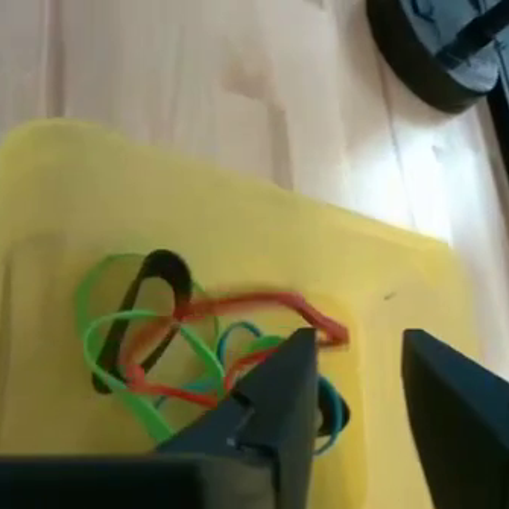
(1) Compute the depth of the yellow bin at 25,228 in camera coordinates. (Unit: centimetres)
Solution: 18.2 cm
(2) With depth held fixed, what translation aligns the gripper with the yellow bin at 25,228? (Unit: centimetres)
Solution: 12.1 cm left / 0.7 cm up
